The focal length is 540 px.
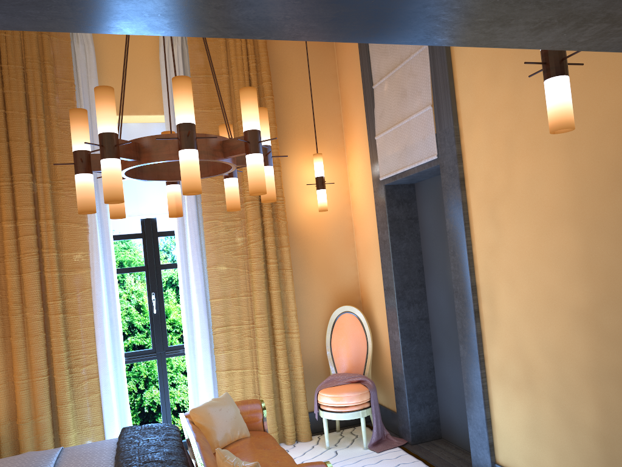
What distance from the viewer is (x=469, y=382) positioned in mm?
3565

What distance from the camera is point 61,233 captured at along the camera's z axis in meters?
4.30

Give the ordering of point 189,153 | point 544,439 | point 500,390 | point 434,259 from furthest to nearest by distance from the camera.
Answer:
point 434,259 → point 500,390 → point 544,439 → point 189,153

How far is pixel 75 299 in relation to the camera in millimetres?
4300

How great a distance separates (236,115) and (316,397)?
2.56 m

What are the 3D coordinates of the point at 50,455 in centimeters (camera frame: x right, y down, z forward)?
(-158, 128, 327)

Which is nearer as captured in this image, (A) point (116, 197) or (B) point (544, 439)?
(A) point (116, 197)

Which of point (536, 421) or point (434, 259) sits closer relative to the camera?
point (536, 421)

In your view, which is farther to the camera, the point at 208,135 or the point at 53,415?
the point at 53,415

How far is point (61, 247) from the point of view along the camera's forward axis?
4.29 metres

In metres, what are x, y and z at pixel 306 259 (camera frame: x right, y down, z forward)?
(-0.04, 0.14, 5.09)

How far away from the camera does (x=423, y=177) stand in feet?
13.9

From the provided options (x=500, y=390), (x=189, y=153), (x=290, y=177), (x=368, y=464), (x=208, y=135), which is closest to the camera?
(x=189, y=153)

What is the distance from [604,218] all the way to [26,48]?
4.27 meters

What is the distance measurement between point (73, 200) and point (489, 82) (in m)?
3.24

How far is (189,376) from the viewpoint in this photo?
4.60 meters

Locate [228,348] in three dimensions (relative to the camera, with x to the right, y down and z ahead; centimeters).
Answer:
(-71, 90, 467)

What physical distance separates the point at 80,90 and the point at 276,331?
2.59 metres

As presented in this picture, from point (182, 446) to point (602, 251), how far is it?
2.56 m

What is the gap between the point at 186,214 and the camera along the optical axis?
465 centimetres

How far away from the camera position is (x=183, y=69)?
477 cm

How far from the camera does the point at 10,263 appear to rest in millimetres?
4109

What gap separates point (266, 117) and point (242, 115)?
0.38 metres
